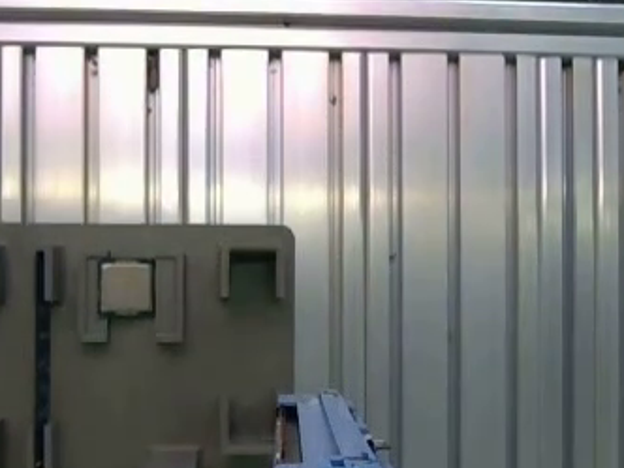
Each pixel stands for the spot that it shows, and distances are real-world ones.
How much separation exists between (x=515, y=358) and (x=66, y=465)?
303mm

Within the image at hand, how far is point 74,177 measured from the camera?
48.2 centimetres

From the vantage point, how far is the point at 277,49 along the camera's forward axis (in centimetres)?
50.4

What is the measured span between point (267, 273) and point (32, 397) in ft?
0.551

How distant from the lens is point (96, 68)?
0.494m

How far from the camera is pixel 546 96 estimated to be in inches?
20.50

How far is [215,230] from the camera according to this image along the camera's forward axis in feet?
1.576

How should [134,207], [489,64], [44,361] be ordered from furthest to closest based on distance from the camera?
1. [489,64]
2. [134,207]
3. [44,361]

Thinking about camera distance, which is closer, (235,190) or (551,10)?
(235,190)

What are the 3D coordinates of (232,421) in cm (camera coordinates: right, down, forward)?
(-5.1, 12.0, 46.8)

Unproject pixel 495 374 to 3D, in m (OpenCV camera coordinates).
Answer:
(0.123, 0.095, 0.498)

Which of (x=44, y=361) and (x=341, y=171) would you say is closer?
(x=44, y=361)

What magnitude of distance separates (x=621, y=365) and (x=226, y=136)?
30.9 centimetres

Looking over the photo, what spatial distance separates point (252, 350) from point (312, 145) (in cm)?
14.1

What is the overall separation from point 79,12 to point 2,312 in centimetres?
20.1

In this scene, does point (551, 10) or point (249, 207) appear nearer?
point (249, 207)

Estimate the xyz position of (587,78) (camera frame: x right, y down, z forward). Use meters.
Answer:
(0.188, -0.106, 0.525)

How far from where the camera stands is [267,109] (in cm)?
50.0

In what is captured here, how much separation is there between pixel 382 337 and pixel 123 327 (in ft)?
0.554

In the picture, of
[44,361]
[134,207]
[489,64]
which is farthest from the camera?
[489,64]

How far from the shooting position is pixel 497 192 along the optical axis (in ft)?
1.674

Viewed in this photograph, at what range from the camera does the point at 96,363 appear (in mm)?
463

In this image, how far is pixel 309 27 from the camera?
512 millimetres
